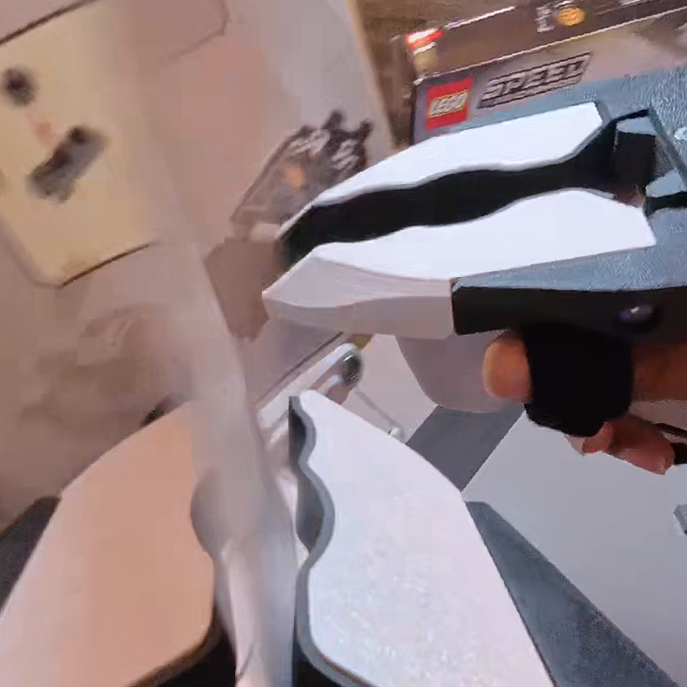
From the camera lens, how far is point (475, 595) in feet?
0.252

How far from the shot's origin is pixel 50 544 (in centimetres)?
7.7

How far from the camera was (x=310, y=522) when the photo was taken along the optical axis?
96mm

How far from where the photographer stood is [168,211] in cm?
16.3

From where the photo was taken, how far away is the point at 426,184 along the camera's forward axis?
18.1 cm
